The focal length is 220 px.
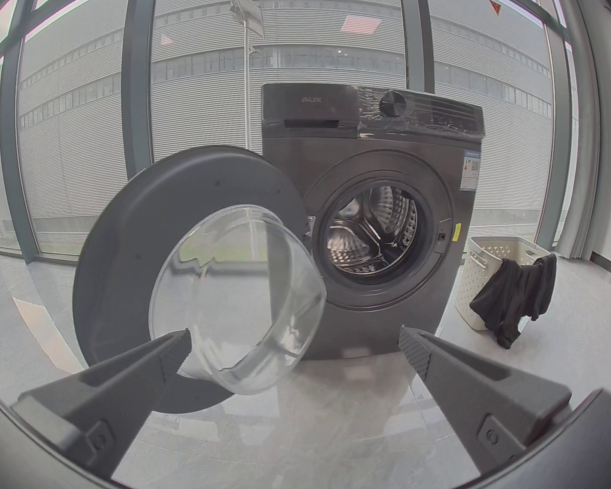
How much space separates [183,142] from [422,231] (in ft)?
3.87

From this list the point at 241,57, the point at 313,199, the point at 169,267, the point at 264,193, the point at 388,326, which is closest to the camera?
the point at 169,267

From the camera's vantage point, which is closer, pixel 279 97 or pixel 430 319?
pixel 279 97

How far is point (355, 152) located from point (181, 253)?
1.359 ft

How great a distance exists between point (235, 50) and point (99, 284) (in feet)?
4.01

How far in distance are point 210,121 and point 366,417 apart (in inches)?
54.56

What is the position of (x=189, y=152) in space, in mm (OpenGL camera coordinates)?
(-138, 107, -230)

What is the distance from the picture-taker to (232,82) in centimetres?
90.7

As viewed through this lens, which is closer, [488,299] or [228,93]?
[488,299]

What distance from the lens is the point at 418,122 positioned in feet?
1.46

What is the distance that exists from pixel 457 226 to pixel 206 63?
51.81 inches

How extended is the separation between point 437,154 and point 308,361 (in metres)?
0.76

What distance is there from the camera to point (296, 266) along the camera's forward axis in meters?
0.38

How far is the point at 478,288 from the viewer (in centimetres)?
80.5

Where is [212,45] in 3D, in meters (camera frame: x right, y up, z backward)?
(-0.466, 1.015, -0.811)

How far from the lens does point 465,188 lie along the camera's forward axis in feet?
1.74

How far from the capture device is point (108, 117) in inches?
33.82

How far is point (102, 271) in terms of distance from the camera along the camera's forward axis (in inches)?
6.84

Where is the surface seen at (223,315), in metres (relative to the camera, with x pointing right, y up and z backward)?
(-0.103, -0.092, -0.269)

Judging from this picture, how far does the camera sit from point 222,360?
0.25 metres

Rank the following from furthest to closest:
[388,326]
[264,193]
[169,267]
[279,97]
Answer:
1. [388,326]
2. [279,97]
3. [264,193]
4. [169,267]

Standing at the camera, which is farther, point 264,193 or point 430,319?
point 430,319

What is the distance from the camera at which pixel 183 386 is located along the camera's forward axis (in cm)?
27.9
